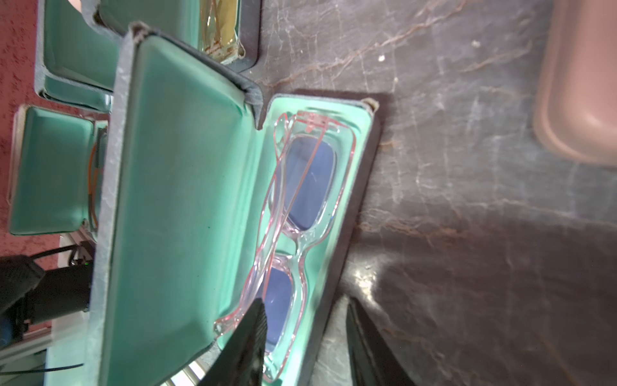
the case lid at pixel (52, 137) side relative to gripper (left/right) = Left
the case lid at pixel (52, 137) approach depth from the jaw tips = 23.1 centimeters
